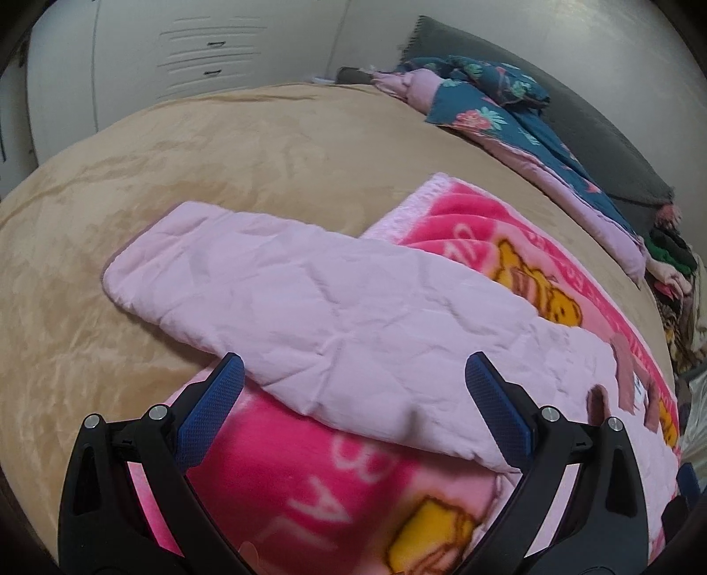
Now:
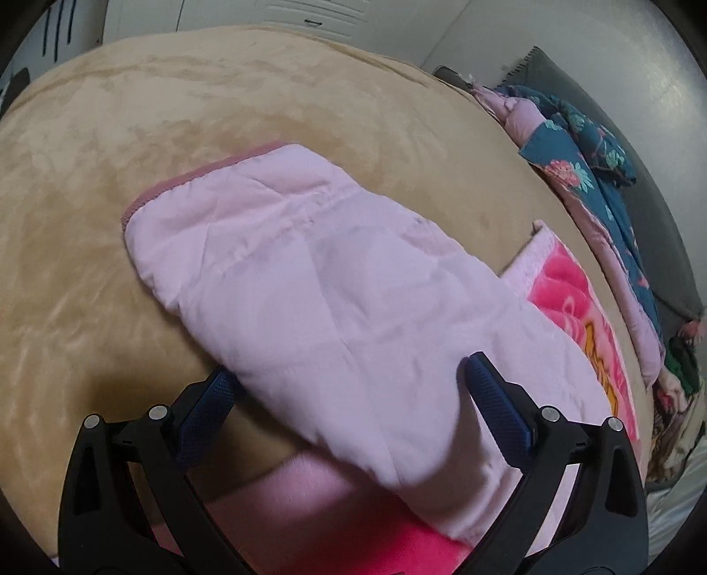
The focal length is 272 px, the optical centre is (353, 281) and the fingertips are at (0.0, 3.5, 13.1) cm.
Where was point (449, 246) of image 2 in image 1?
[285, 226]
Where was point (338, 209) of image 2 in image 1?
[208, 232]
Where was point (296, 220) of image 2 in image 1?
[185, 247]
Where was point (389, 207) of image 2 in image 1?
[236, 220]
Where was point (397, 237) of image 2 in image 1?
[237, 233]
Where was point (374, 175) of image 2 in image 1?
[250, 199]
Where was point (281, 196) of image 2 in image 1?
[178, 237]
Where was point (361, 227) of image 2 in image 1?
[212, 239]
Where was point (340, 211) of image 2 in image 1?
[209, 232]
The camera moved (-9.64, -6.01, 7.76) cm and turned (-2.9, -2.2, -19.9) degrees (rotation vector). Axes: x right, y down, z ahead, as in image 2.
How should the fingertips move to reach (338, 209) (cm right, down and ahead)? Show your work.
In image 1: (208, 232)
Lens distortion: too large to triangulate
Depth by eye ≈ 15.3 cm
Right of the camera = (x − centre x) × depth ÷ focal length = (338 − 353) × 15.3 ÷ 272 = -0.8 cm
Down from the camera = (y − centre y) × depth ÷ focal length = (209 − 281) × 15.3 ÷ 272 = -4.1 cm
Offset = (right, down, depth) − fingertips = (-0.8, -4.1, 15.3) − (0.0, 3.5, 13.1) = (-0.8, -7.6, 2.2) cm
Between the fingers? no
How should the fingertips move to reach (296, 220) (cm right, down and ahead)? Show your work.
In image 1: (185, 247)
Lens distortion: too large to triangulate
Depth by eye ≈ 14.2 cm
Right of the camera ≈ -3.1 cm
Down from the camera ≈ -3.3 cm
Offset = (right, down, depth) − fingertips = (-3.1, -3.3, 14.2) − (0.0, 3.5, 13.1) = (-3.1, -6.8, 1.1) cm
Between the fingers? no
